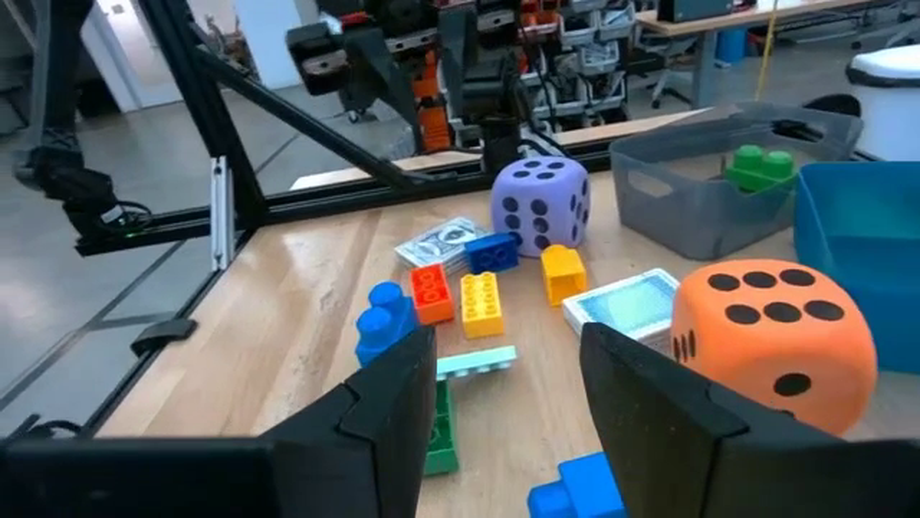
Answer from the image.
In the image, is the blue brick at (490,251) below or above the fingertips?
Above
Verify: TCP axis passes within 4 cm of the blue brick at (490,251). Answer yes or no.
No
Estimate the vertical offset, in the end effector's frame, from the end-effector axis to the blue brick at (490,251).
Down by 9.4 cm
